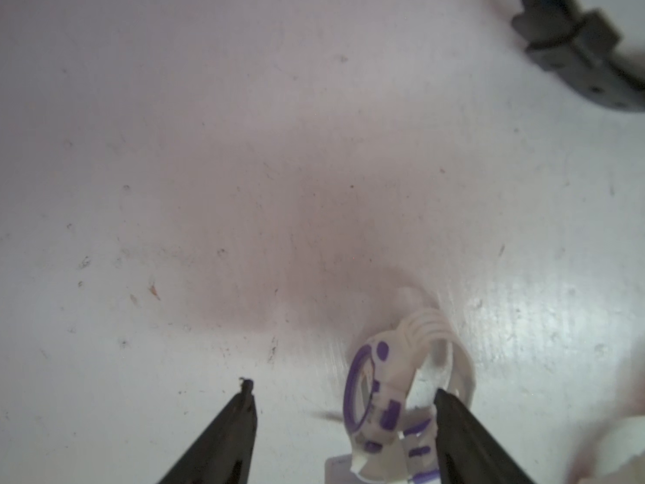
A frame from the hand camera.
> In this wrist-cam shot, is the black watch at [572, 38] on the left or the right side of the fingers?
Right
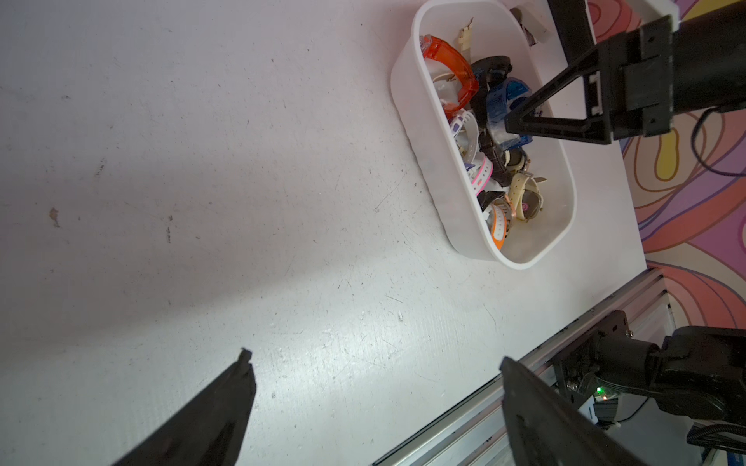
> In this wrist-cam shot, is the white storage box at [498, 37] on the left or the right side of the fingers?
Right
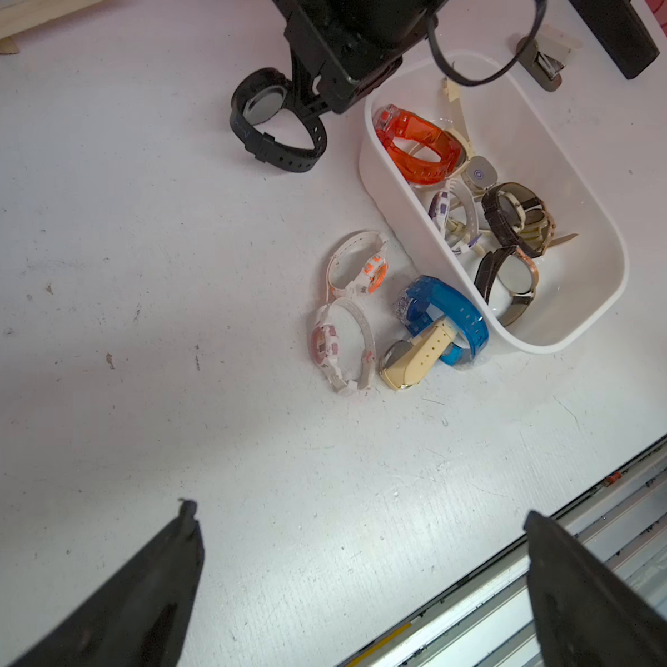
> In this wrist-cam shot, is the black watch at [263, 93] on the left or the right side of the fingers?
Left
